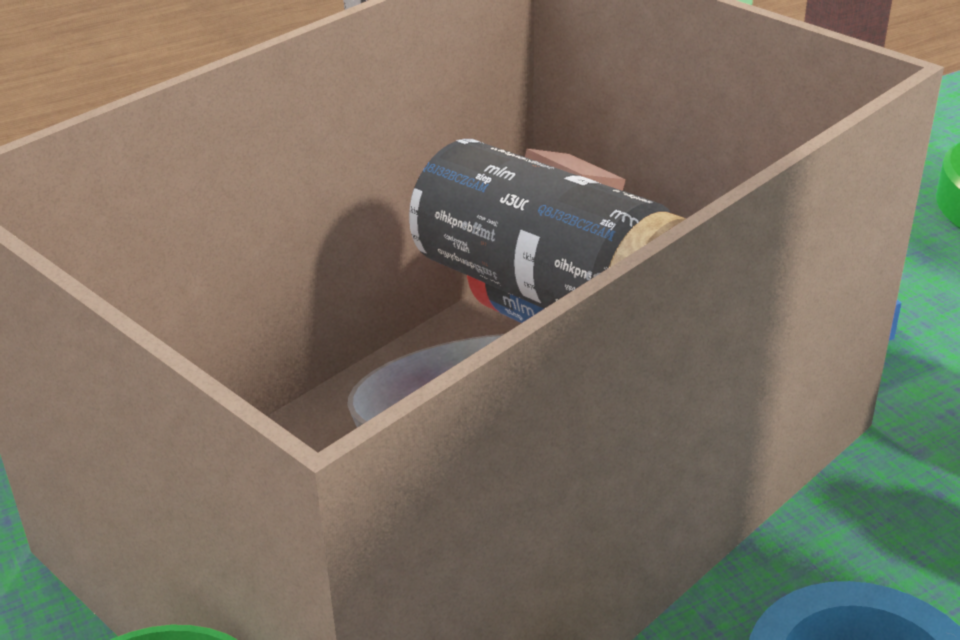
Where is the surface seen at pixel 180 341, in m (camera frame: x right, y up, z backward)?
(-0.156, -0.011, -0.689)

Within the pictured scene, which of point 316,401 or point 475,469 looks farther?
point 316,401

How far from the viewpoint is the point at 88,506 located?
579 millimetres

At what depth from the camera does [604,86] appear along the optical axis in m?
0.772

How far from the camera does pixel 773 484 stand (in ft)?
2.223

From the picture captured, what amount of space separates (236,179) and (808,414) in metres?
0.313

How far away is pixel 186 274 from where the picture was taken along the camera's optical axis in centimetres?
67.3

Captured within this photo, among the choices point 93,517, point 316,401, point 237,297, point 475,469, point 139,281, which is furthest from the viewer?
point 316,401

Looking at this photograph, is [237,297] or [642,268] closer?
[642,268]

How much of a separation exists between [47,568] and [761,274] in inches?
15.13

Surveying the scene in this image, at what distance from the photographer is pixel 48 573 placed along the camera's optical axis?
670 mm

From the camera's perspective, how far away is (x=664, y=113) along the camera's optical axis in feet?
2.452

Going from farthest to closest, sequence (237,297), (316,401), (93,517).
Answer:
(316,401) > (237,297) > (93,517)

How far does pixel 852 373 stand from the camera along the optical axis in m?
0.694

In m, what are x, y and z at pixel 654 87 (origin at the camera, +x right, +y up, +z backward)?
(0.098, 0.130, -0.744)

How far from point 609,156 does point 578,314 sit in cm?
33.6

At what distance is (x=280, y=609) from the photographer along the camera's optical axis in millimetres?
472

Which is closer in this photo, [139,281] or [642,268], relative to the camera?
[642,268]

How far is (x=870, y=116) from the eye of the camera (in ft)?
1.912

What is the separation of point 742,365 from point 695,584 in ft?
0.418

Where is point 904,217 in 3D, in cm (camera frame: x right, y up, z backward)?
(21.1, 5.1, -65.8)

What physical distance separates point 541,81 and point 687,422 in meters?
0.304

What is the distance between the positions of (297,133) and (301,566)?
0.307m
